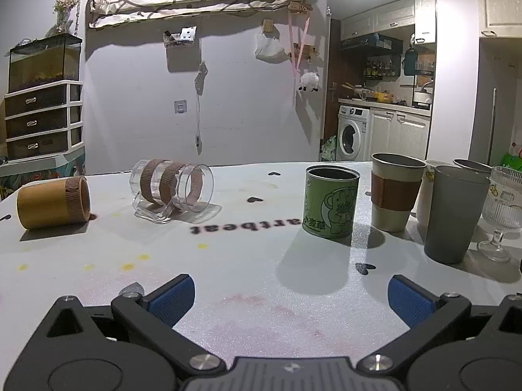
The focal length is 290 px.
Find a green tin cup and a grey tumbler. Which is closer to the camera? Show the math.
Green tin cup: pixel (330, 187), depth ≈ 36.3 cm
Grey tumbler: pixel (458, 196), depth ≈ 29.4 cm
Comparison: 29.4 < 36.3
Closer: grey tumbler
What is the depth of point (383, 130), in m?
2.562
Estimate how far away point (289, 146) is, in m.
1.353
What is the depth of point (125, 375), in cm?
4.9
